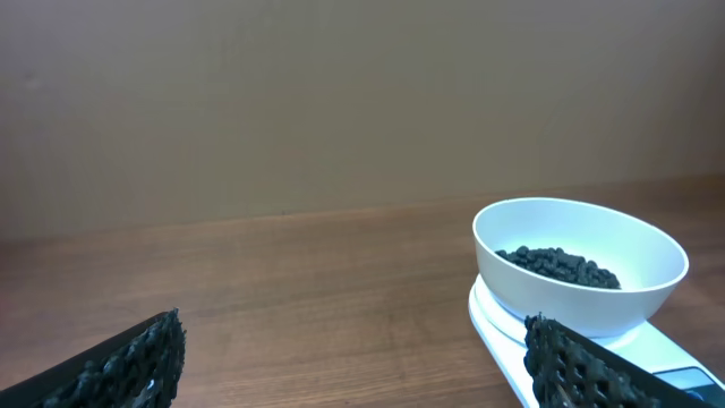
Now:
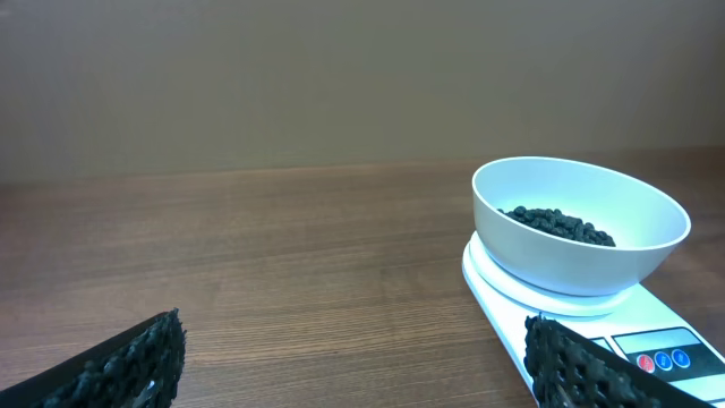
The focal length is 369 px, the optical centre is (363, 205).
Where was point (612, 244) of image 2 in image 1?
[615, 282]
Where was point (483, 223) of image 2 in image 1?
[485, 267]
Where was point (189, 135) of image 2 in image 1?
[201, 186]
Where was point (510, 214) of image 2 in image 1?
[512, 256]
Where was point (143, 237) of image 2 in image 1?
[156, 289]
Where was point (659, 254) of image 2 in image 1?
[662, 293]
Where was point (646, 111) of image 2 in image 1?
[641, 144]
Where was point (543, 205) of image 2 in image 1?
[544, 244]
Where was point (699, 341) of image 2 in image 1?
[712, 381]
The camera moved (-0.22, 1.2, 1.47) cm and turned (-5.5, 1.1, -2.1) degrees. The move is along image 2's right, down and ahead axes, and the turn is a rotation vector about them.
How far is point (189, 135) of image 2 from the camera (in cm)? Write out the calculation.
Match in image 1: (201, 186)
Lens distortion: small
Corrected for the turn = (201, 186) rotated by (5.5, -1.1, 2.1) degrees = (192, 144)
Disparity in y = 144 - 135 = 9 px, too small to triangulate
Depth: about 56.7 cm
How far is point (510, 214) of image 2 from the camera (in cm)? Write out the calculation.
Match in image 1: (512, 256)
Lens distortion: small
Corrected for the turn = (512, 256) rotated by (5.5, -1.1, 2.1) degrees = (501, 225)
Disparity in y = 225 - 214 = 11 px
Pixels from centre = 225 - 205 = 20 px
Depth = (focal length * move down - pixels from centre * move ahead) / disparity = (369 * 1.2 - 20 * 1.47) / 11 = (442.8 - 29.4) / 11 = 413.4 / 11 = 37.6 cm
